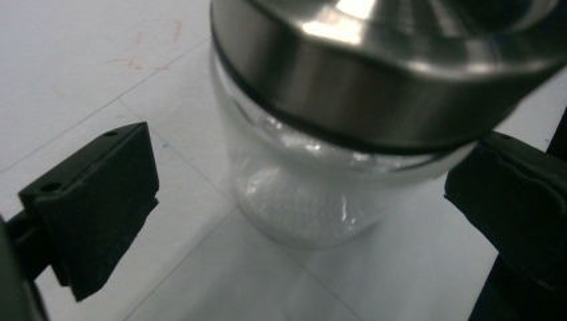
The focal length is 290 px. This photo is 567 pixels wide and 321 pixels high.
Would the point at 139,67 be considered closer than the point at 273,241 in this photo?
No

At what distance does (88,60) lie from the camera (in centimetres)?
17.1

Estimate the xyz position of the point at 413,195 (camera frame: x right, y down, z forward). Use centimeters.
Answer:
(6.6, 1.8, 14.7)

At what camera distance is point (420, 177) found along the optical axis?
0.147m

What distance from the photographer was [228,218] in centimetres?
13.5

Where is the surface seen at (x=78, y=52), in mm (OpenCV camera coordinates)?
(-124, -65, 174)

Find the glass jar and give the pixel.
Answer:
(314, 194)

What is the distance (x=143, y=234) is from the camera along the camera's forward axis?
0.128m

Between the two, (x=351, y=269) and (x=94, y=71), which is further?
(x=94, y=71)

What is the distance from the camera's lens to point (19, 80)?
161 mm

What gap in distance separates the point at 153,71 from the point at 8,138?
0.256 feet

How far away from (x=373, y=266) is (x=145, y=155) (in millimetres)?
105

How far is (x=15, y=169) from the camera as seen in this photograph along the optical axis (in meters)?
0.137

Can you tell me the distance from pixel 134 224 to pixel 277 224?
70 mm

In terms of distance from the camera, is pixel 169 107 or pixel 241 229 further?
pixel 169 107

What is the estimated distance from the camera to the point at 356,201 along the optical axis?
0.132 m

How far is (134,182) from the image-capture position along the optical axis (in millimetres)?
75
